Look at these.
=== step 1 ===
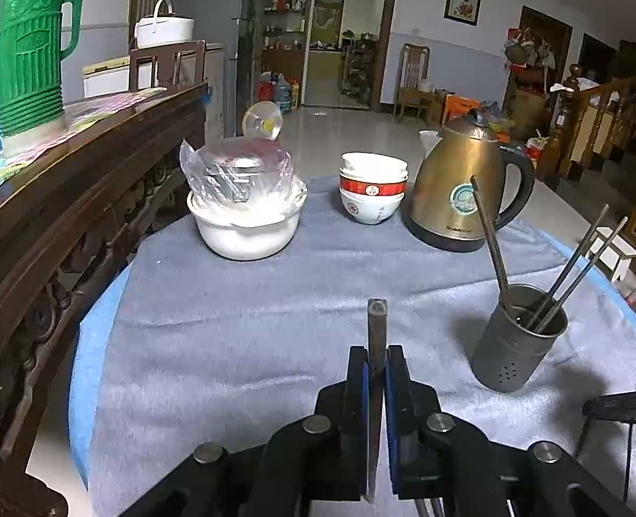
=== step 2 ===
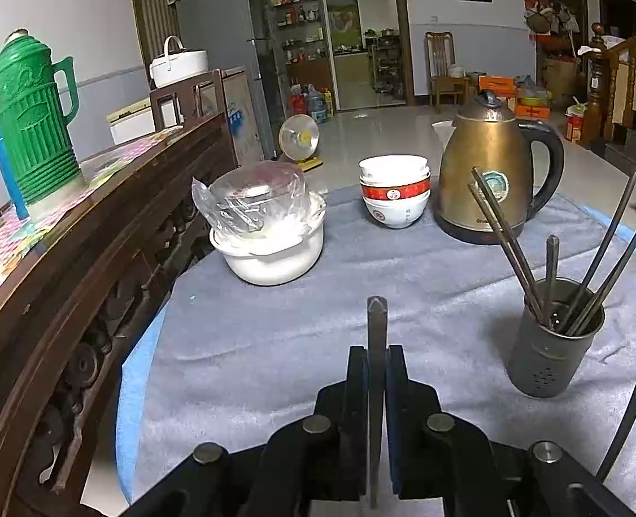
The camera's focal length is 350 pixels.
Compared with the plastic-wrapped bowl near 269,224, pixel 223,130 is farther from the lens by forty-two centimetres.
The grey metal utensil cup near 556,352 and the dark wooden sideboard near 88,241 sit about fifty-six centimetres from each other.
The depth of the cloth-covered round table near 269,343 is forty-three centimetres.
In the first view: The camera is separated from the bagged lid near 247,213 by forty-five centimetres.
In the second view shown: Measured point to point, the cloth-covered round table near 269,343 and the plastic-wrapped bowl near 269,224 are fifteen centimetres apart.
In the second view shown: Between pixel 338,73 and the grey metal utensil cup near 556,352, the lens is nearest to the grey metal utensil cup near 556,352.
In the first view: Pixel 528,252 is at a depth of fifty-seven centimetres.
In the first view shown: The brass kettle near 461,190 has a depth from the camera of fifty-one centimetres.
